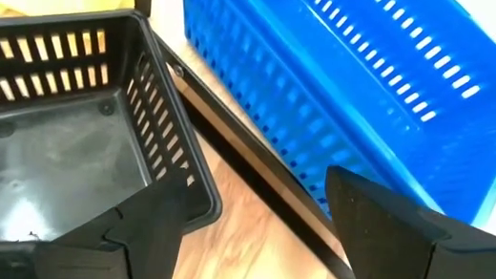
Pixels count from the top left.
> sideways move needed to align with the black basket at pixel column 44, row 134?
About 0.109 m left.
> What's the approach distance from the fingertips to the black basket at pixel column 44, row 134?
0.057 m more.
